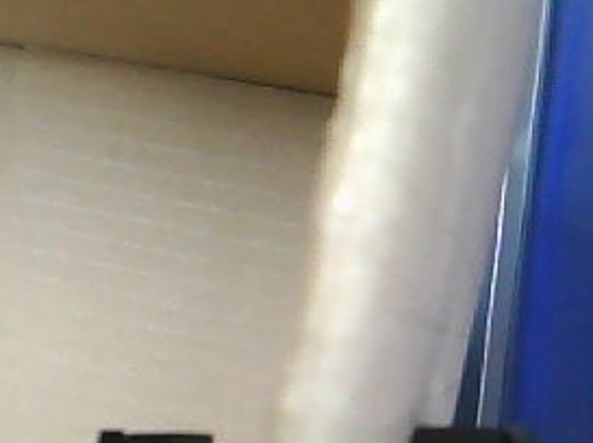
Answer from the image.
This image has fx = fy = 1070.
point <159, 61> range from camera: 12.6 inches
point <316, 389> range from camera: 3.6 inches
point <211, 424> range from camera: 11.7 inches
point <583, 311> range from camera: 14.7 inches
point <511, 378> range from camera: 14.0 inches
